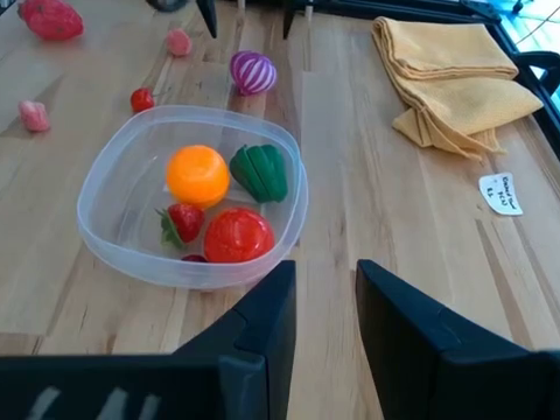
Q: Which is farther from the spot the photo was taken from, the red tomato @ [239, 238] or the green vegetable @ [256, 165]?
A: The green vegetable, by depth.
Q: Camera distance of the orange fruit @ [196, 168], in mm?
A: 306 mm, roughly.
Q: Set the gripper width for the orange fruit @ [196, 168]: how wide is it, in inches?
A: Best guess: 2.0 in.
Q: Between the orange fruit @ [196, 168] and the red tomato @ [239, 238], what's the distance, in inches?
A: I get 2.8 in.
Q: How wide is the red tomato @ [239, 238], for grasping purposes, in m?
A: 0.051 m wide.
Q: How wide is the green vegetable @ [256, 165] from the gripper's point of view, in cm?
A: About 4.6 cm across.
